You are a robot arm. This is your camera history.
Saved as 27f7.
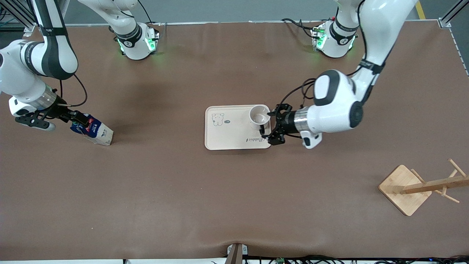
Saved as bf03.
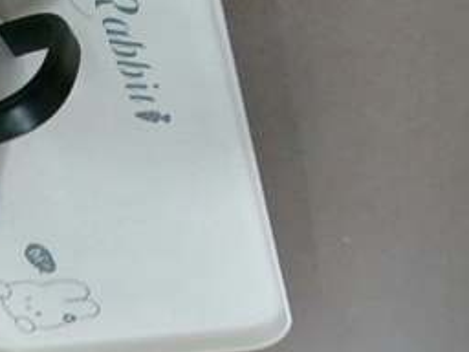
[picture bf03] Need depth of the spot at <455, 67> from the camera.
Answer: 336 mm
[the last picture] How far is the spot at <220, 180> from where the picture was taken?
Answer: 373 mm
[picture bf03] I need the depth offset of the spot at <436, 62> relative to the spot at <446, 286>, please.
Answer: -110 mm
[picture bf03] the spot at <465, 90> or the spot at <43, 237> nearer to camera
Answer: The spot at <465, 90>
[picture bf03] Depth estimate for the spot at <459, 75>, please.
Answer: 339 mm
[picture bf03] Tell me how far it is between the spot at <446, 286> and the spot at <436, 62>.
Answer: 164 mm
